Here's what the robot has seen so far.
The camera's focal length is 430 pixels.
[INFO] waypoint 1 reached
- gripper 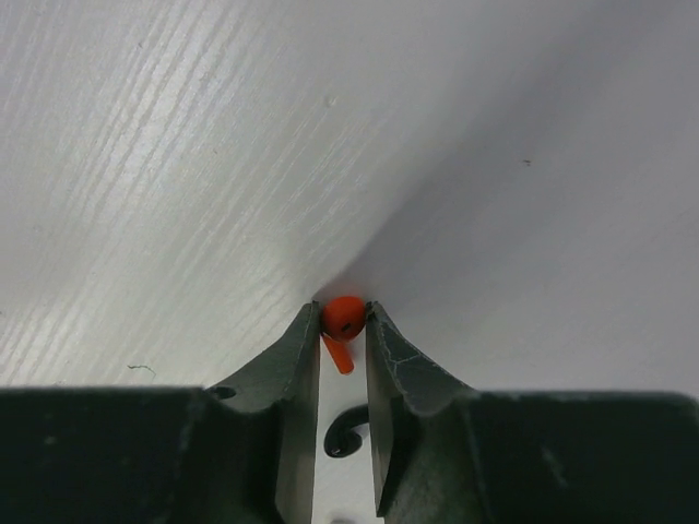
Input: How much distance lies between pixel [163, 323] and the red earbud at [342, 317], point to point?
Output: 0.068 meters.
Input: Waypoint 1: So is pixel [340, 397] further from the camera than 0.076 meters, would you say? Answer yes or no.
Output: Yes.
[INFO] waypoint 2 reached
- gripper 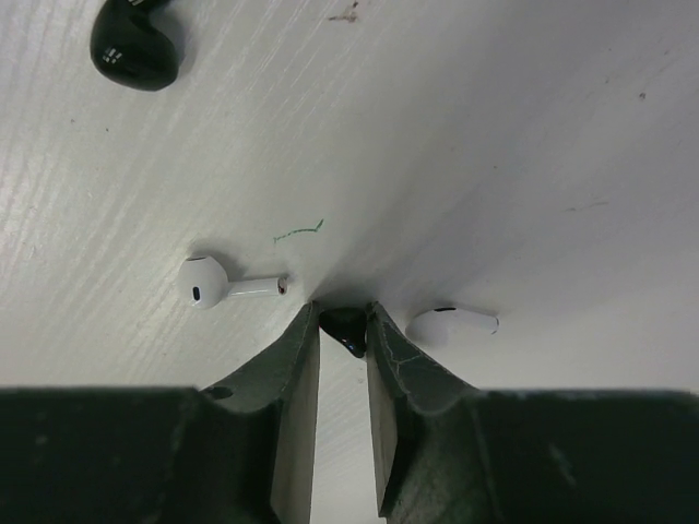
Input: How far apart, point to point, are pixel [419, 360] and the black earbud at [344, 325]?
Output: 0.054 meters.
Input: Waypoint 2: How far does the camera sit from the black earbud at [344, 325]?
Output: 0.145 meters.
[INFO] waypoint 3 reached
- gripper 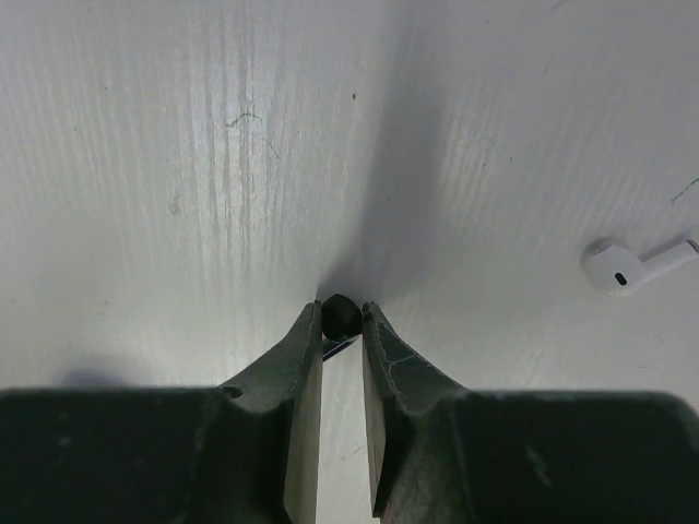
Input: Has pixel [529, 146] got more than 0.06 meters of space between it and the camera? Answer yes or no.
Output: Yes.
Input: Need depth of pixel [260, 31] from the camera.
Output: 0.114 meters.
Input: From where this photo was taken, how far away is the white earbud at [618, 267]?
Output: 0.131 meters.
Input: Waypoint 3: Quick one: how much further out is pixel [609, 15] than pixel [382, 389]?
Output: 0.029 meters.
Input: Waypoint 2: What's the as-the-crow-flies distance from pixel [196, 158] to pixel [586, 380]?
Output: 0.179 meters.
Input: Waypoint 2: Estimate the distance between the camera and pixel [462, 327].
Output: 0.152 meters.
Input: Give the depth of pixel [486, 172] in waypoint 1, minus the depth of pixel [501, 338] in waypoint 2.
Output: -0.033 meters.
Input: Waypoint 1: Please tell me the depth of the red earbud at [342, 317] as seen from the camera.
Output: 0.143 meters.
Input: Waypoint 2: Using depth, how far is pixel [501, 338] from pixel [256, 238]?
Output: 0.099 meters.
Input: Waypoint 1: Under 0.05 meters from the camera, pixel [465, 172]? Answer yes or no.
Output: No.
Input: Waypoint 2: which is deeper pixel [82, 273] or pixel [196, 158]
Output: Pixel [82, 273].
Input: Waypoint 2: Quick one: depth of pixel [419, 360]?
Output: 0.093 meters.
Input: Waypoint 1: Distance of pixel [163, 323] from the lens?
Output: 0.157 meters.
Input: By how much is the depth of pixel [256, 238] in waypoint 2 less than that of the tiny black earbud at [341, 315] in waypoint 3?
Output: 0.021 meters.
